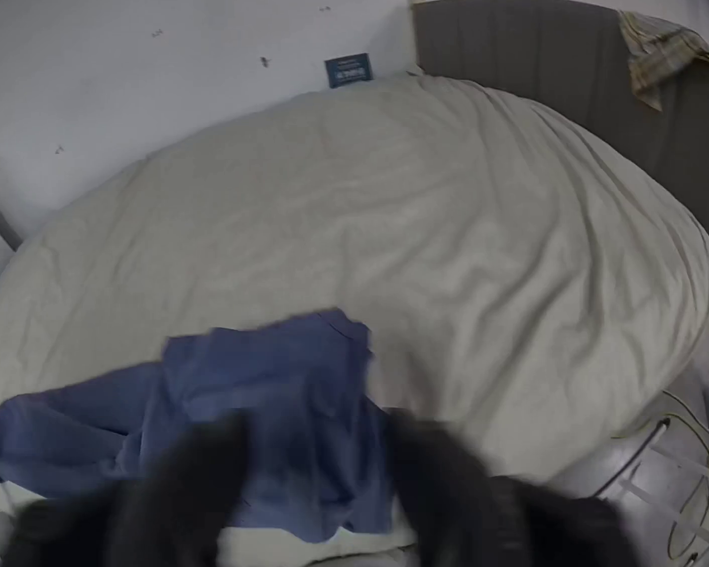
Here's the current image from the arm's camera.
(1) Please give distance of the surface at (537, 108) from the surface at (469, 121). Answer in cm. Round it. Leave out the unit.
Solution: 17
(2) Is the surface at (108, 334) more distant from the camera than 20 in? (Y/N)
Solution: N
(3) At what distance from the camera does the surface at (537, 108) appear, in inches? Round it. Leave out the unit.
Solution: 18
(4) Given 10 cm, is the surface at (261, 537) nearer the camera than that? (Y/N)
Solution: N
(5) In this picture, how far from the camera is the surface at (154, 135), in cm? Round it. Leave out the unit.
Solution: 85
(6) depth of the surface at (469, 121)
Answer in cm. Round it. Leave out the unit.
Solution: 48
